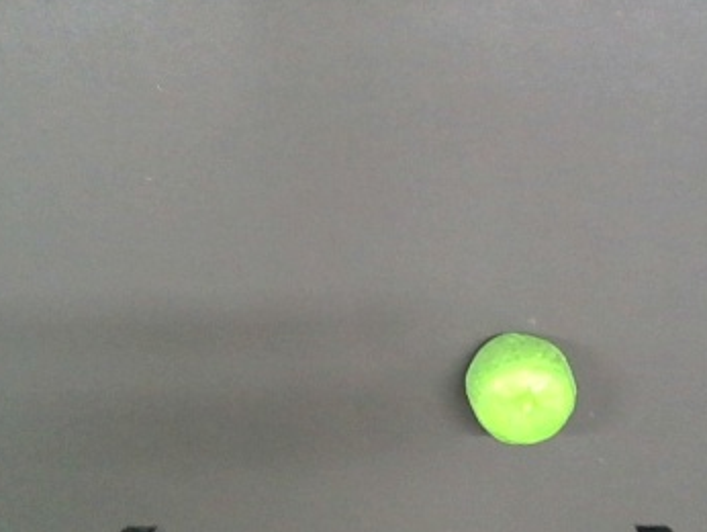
Question: distance camera the point at <21, 348>
No need to be exact.
Answer: I'd estimate 24 inches.

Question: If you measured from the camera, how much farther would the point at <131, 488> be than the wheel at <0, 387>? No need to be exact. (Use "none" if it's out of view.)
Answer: none

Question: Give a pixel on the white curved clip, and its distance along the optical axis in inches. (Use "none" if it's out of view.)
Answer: none

Question: Which has the larger distance to the camera, the point at <221, 340> or the apple at <520, 387>? (Use "none" if it's out of view.)
Answer: It's the point at <221, 340>.

